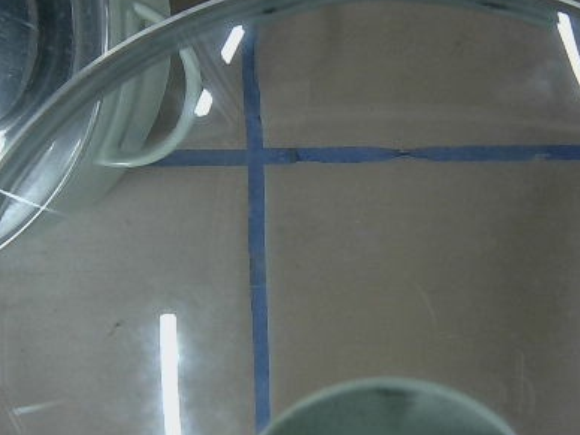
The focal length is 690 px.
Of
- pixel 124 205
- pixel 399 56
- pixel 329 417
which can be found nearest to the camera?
pixel 329 417

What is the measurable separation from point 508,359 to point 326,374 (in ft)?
0.407

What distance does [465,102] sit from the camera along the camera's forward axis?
1.377 feet

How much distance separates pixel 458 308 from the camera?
17.81 inches

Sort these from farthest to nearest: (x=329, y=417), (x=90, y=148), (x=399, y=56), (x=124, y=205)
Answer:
1. (x=124, y=205)
2. (x=399, y=56)
3. (x=90, y=148)
4. (x=329, y=417)

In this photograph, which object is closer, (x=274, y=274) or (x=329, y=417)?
(x=329, y=417)

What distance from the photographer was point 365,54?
0.415 m

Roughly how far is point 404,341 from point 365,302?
0.038 meters

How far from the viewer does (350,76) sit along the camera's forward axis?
41.8 centimetres

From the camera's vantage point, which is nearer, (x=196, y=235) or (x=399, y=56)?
(x=399, y=56)

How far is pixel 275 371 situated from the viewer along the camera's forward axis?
467 millimetres

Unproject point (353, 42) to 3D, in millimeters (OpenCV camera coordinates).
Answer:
(38, -104, 414)

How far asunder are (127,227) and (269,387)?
0.142 metres

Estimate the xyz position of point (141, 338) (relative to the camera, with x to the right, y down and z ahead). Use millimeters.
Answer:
(-96, 79, 456)

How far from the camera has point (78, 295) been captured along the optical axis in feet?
1.470

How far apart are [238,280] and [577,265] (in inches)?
8.73

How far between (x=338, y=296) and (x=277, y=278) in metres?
0.042

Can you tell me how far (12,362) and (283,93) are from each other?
0.225 metres

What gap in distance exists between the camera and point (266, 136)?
0.428 m

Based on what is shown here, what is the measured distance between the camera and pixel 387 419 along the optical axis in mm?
138

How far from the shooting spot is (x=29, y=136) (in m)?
0.182

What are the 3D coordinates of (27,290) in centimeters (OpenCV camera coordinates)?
(-16.3, 4.6, 44.3)
